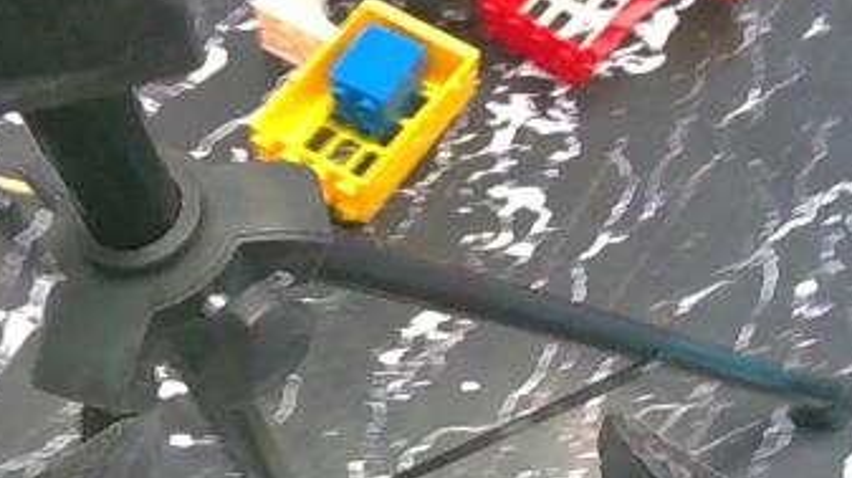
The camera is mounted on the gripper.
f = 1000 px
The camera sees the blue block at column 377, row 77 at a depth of 47 centimetres.
